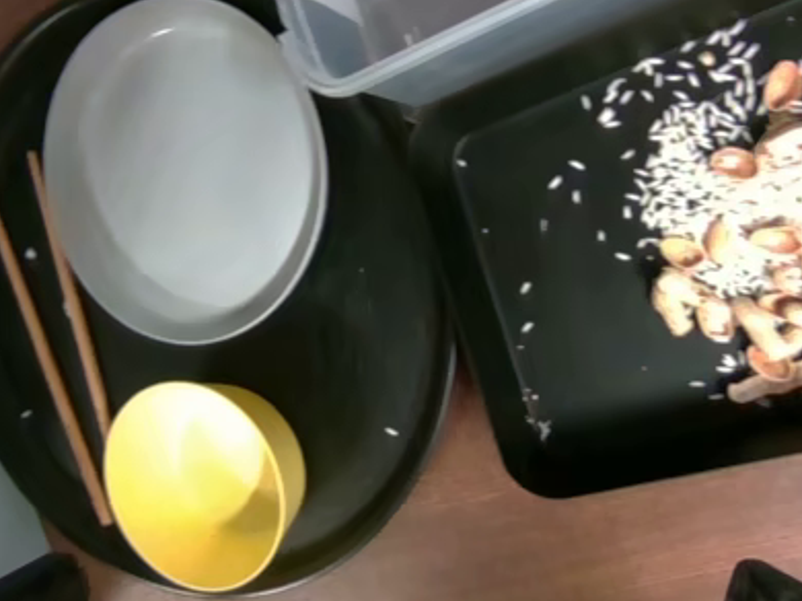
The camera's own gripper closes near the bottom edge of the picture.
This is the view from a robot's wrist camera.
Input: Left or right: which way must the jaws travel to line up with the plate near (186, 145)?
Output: Looks like left.
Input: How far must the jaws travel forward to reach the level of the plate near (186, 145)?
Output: About 32.3 cm, forward only.
